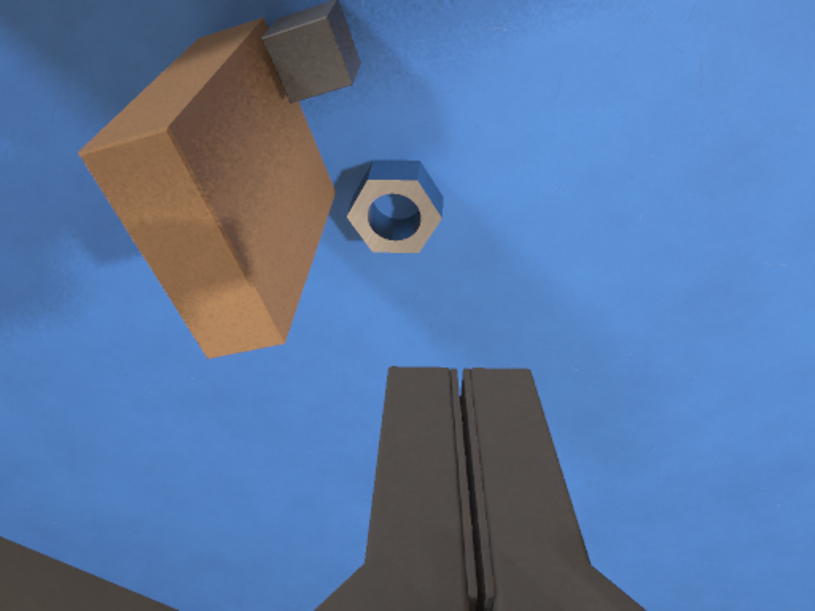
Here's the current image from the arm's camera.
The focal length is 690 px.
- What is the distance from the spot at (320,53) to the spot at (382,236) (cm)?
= 8
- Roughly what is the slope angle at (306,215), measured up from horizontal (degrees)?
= 90
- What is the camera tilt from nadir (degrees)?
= 38
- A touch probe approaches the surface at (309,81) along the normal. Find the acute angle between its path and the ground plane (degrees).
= 90
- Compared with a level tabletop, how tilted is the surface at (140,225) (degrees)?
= 0
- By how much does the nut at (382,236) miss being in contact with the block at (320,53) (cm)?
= 4
